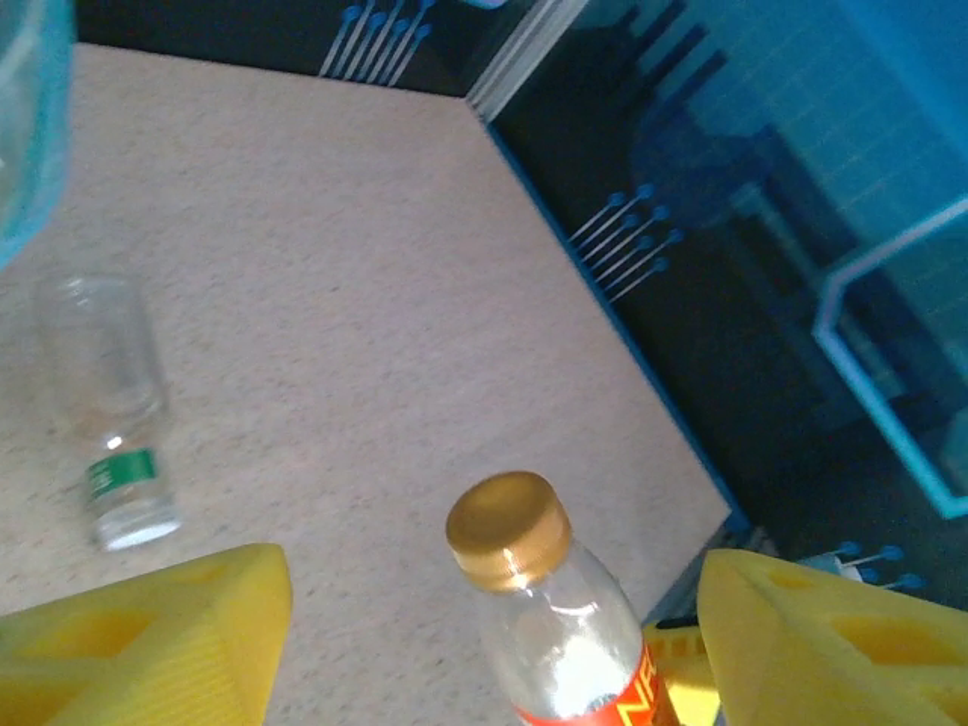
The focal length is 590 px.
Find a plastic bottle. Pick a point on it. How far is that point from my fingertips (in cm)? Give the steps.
Where the fingertips would meet: pixel (491, 578), depth ≈ 9.3 cm
Plastic bottle: pixel (569, 657), depth ≈ 19.4 cm
Ahead = object depth - fingertip depth = 19.4 - 9.3 = 10.1 cm
Right of the fingertips ≈ 2.7 cm
Down from the fingertips ≈ 6.4 cm
Total distance = √(ahead² + right² + down²) = √(10.1² + 2.7² + 6.4²) = 12.3 cm
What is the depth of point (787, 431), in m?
0.74
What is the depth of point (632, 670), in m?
0.20
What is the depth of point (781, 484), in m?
0.76
